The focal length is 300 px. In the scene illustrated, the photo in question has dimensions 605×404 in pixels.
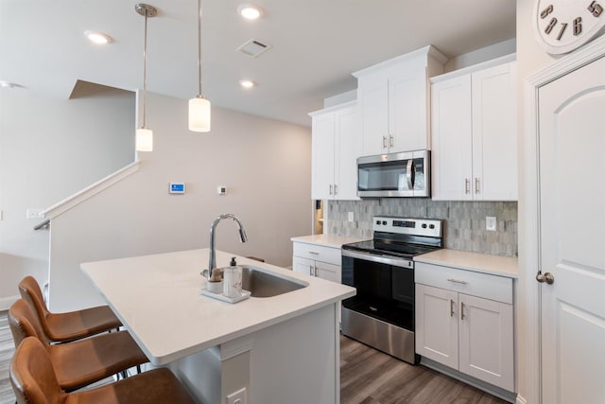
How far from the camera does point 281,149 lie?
500cm

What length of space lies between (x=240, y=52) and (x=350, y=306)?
252 cm

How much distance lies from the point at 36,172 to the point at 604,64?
5223mm

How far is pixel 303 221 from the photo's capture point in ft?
17.4

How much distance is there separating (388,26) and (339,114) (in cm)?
121

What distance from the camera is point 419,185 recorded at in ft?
8.57

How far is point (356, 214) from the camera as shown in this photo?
357 cm

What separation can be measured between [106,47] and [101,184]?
1.45 metres

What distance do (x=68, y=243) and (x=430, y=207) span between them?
3.66 metres

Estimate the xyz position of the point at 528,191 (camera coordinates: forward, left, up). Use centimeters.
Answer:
(175, -132, 6)

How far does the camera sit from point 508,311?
1930 millimetres

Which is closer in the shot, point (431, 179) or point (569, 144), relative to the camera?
point (569, 144)

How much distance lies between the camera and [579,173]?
147cm

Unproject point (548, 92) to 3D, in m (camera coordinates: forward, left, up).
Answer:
(1.65, -1.36, 0.60)

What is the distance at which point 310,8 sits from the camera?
2008mm

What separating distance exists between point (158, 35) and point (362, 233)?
273cm

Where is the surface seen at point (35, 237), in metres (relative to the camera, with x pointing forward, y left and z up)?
(3.72, 3.31, -0.43)

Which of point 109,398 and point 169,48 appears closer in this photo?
point 109,398

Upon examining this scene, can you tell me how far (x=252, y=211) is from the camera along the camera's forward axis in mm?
4625

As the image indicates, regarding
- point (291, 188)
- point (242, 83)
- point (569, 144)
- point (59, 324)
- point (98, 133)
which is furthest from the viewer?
point (291, 188)

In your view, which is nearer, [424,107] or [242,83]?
[424,107]

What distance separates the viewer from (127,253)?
135 inches

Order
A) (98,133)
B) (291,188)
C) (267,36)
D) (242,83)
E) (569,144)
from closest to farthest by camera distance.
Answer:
(569,144) → (267,36) → (242,83) → (98,133) → (291,188)
